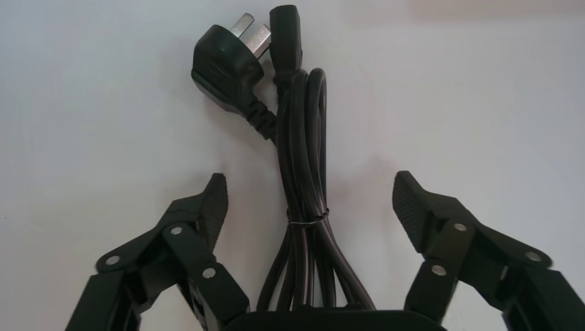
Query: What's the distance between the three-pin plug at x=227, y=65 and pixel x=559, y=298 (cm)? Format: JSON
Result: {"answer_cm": 14.9}
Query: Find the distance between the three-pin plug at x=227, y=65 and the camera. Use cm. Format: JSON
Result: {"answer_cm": 14.7}
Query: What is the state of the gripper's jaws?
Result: Open.
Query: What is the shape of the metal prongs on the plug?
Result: The metal prongs are flat and blade-like.
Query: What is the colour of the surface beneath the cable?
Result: The surface beneath the cable is white.
